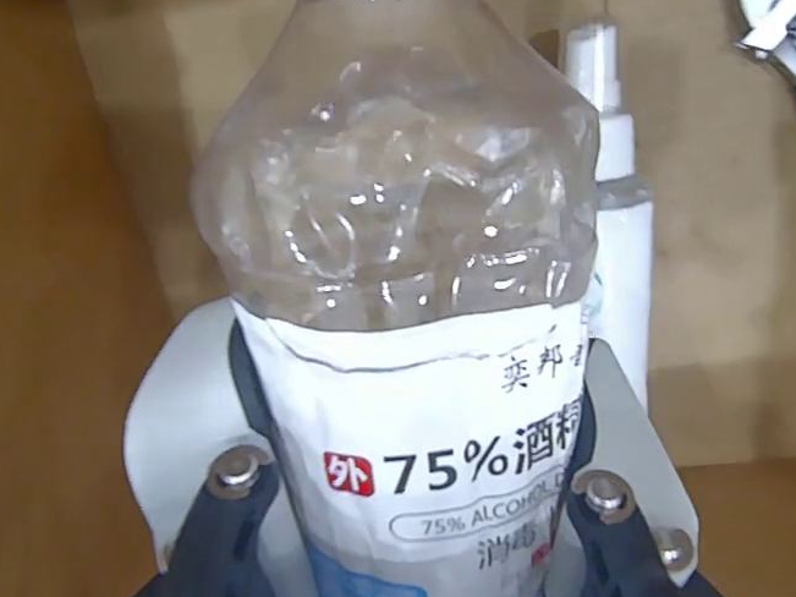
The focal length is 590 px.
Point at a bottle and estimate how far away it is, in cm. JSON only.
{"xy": [395, 192], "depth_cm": 7.3}
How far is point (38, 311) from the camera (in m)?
0.167
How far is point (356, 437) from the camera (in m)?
0.085
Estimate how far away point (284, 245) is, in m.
0.076
